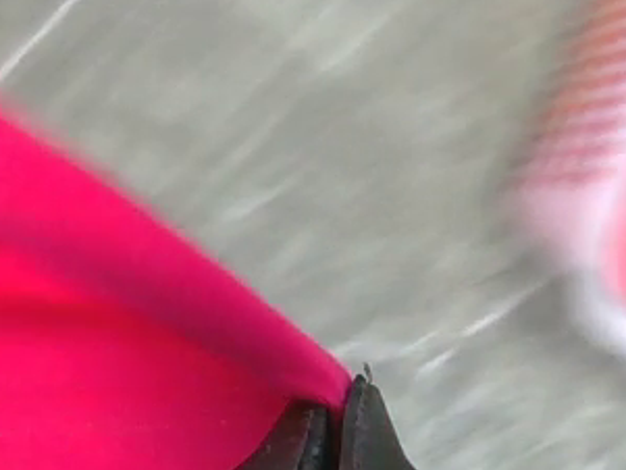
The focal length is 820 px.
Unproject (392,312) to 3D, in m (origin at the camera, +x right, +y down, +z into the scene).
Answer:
(0.036, 0.036, 0.368)

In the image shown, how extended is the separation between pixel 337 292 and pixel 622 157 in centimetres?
13.3

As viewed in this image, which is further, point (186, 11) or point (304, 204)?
point (304, 204)

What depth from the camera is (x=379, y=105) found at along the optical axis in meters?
0.35

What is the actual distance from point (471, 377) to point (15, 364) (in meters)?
0.22

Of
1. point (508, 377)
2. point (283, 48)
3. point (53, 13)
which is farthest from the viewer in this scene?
point (508, 377)

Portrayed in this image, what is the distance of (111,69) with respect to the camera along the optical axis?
29.8 cm

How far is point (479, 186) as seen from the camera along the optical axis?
1.246 ft

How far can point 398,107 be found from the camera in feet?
1.16

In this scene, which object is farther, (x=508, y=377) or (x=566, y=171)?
(x=508, y=377)

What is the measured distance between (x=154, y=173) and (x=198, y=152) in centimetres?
1.9

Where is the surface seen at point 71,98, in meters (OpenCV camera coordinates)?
(-0.083, -0.047, 0.294)

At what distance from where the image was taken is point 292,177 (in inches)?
13.23

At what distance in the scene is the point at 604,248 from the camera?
275 millimetres

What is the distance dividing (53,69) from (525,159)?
0.653ft

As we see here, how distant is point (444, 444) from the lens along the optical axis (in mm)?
394

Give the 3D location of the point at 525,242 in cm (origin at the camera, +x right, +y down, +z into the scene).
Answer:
(10.5, 0.4, 39.8)

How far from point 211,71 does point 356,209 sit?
8.4cm

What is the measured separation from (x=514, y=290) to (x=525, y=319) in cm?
1.8

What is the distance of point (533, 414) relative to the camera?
41.9cm

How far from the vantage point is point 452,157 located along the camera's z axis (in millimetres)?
371

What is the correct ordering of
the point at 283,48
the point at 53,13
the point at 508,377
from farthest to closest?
1. the point at 508,377
2. the point at 283,48
3. the point at 53,13
